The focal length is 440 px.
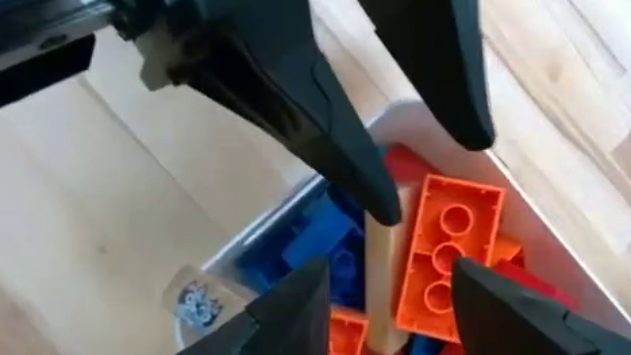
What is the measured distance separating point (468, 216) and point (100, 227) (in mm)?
180

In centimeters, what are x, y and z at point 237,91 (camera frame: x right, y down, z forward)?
(-2.1, -2.4, 12.6)

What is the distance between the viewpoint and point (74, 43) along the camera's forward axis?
0.12 meters

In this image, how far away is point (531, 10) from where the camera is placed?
0.934 ft

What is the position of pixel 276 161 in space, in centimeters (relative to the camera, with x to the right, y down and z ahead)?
(-2.1, -0.9, 24.8)

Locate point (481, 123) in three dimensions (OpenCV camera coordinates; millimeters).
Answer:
(54, -17, 140)

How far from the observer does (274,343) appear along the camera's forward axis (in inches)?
2.51

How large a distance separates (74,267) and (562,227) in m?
0.28

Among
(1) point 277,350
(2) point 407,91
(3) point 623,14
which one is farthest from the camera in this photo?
(3) point 623,14

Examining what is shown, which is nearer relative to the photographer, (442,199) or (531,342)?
(531,342)

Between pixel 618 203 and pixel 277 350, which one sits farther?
pixel 618 203

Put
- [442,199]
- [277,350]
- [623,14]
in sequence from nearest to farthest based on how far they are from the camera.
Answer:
[277,350]
[442,199]
[623,14]

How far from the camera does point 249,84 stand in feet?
0.40

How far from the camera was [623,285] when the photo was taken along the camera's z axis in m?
0.26

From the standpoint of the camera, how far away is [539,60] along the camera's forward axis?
0.919 feet

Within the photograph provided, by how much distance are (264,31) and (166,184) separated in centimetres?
16.0

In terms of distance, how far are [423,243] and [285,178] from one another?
0.10m

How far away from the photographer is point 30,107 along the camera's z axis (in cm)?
23.7

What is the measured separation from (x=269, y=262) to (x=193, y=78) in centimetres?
9.0

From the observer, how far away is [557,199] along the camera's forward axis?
0.27m

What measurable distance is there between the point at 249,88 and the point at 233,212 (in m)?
0.13

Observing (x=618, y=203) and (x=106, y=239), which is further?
(x=618, y=203)

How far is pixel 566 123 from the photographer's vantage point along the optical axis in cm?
27.6
